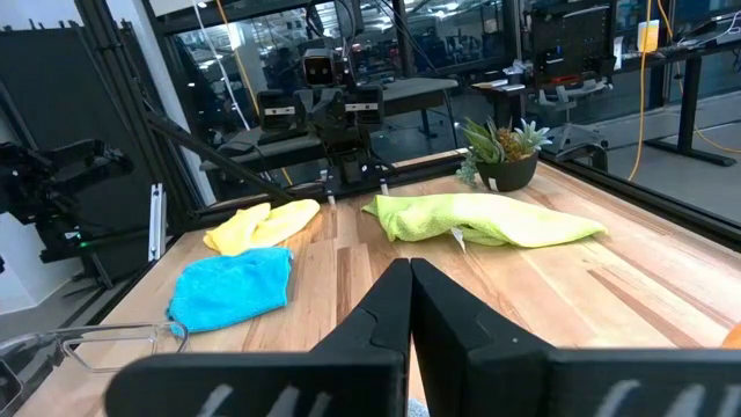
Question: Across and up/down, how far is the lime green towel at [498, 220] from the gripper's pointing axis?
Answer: 6 in to the right; 5 in down

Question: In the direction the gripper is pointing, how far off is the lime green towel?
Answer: Approx. 14 in

